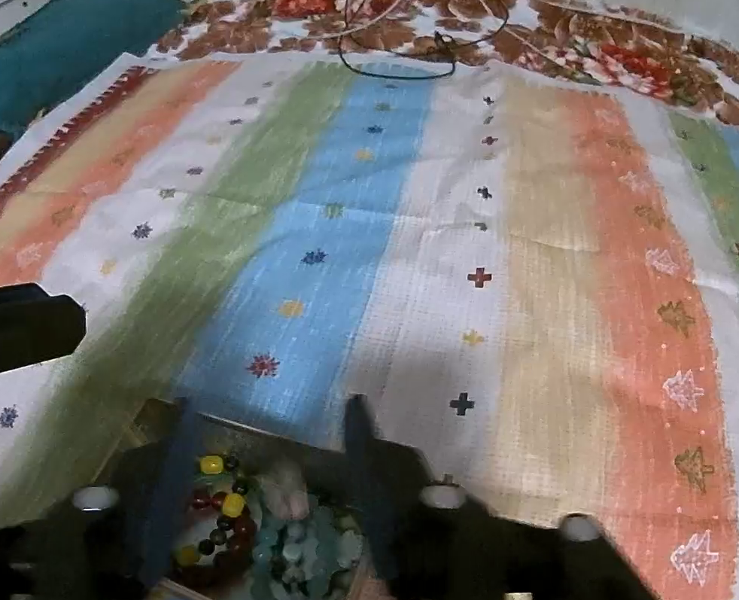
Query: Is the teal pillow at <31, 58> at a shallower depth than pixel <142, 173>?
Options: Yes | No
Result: No
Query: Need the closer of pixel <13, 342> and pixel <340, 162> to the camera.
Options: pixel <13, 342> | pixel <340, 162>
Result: pixel <13, 342>
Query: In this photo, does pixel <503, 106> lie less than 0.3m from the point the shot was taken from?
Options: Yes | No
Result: No
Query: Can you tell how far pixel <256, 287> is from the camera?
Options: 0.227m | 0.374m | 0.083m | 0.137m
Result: 0.374m
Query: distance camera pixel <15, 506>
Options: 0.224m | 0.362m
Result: 0.224m
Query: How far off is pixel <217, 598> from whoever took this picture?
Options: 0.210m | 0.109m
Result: 0.210m
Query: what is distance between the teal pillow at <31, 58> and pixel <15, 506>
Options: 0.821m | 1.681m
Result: 0.821m
